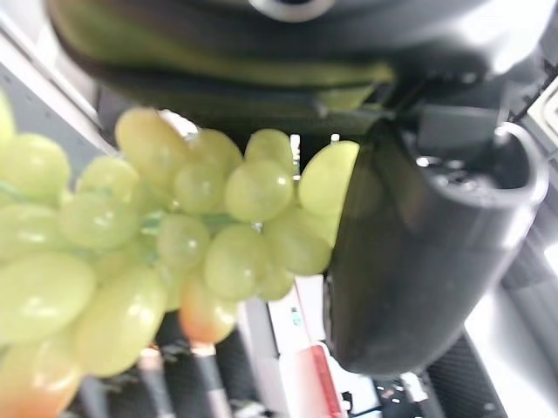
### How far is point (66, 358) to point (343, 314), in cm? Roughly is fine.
I'd say 9 centimetres.

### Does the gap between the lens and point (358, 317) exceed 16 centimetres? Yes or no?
No

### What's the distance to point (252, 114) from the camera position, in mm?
The depth is 62 millimetres.

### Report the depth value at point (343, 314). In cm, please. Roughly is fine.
It's about 8 centimetres away.

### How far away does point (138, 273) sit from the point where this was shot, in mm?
89 millimetres or so.

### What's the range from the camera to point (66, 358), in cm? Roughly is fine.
About 8 centimetres.

